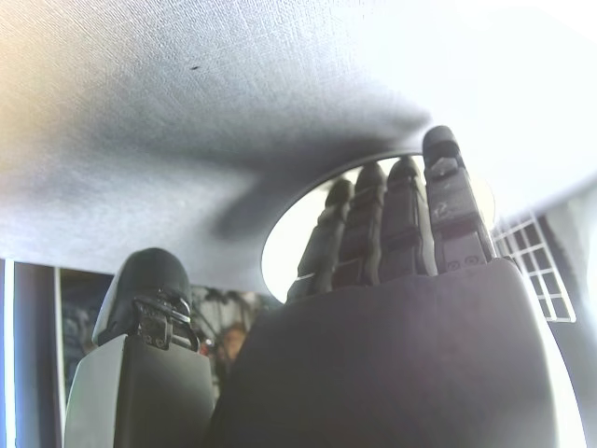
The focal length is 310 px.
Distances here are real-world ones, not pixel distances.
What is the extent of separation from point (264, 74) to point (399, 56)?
2.02 inches

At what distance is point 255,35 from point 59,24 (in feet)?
0.169

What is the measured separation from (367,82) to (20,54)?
0.114m

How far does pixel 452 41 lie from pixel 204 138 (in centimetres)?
10.9

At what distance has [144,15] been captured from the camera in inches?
3.18

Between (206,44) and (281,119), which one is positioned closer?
(206,44)

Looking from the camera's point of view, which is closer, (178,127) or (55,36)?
(55,36)

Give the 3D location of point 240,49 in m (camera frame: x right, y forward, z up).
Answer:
(-0.026, 0.099, 0.061)

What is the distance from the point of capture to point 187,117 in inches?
4.89

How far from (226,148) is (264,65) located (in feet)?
0.174

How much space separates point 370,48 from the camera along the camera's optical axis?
109 millimetres

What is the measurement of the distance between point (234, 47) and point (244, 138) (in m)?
0.050

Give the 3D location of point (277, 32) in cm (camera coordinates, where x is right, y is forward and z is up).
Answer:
(-1.3, 9.6, 6.4)

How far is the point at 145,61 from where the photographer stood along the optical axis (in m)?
0.095

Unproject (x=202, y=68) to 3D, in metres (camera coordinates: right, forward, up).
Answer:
(-0.039, 0.103, 0.057)

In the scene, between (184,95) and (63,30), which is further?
(184,95)

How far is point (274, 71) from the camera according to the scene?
0.364 feet

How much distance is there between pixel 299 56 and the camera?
107 mm

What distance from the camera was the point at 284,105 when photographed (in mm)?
130

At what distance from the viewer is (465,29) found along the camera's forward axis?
0.109 m

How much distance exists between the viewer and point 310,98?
0.129 meters
